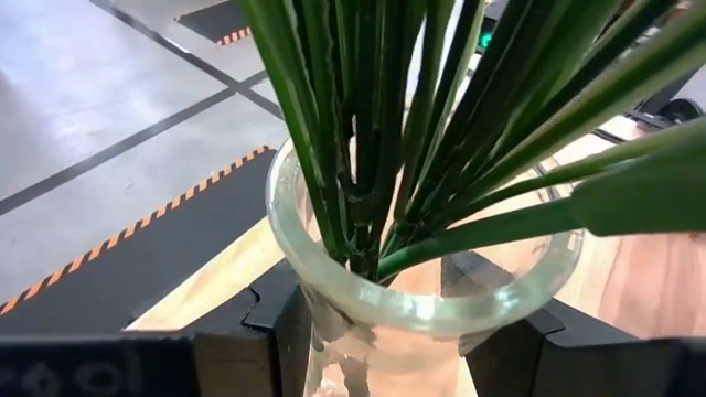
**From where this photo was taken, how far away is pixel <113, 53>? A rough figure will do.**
Close to 209 cm.

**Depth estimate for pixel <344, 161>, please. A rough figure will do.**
Its depth is about 8 cm.

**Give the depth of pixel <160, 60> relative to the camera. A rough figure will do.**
That's 211 cm.

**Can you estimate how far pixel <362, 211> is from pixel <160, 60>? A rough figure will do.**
Approximately 248 cm.

